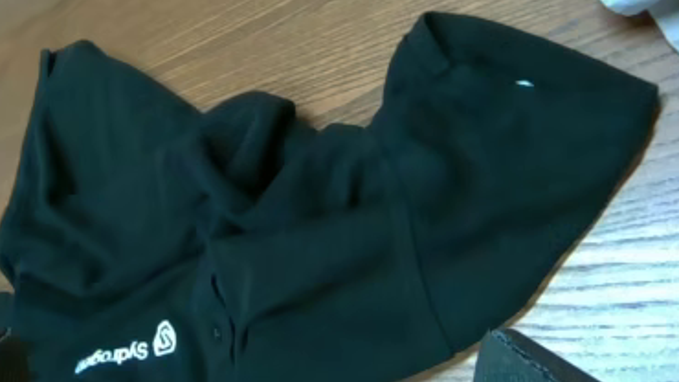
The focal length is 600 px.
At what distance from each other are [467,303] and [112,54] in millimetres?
423

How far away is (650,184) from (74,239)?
389 mm

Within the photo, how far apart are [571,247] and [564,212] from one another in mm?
17

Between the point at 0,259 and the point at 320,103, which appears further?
the point at 0,259

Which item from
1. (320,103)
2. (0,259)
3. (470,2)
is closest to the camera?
(470,2)

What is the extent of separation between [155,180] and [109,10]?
0.265m

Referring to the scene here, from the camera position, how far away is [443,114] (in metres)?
0.332

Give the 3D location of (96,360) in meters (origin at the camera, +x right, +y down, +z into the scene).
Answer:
(-0.173, 0.121, 0.413)

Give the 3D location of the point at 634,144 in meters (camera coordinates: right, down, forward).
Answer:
(0.136, -0.023, 0.300)

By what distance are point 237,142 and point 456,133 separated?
0.133m

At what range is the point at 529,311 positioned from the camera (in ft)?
1.002

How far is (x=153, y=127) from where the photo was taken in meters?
0.472

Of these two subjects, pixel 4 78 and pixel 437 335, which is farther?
pixel 4 78

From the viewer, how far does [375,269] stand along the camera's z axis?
307 mm

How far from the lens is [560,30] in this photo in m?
0.339

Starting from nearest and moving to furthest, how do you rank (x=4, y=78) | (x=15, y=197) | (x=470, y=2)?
1. (x=470, y=2)
2. (x=15, y=197)
3. (x=4, y=78)

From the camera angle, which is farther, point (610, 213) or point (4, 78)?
point (4, 78)

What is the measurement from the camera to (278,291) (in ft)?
1.002

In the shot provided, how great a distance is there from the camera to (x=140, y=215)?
425mm

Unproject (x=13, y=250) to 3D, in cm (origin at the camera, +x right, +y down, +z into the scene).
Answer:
(-28.5, 5.4, 49.2)

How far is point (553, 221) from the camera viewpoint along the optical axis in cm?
30.3

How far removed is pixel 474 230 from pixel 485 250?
0.011 m

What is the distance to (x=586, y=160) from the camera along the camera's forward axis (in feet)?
0.989
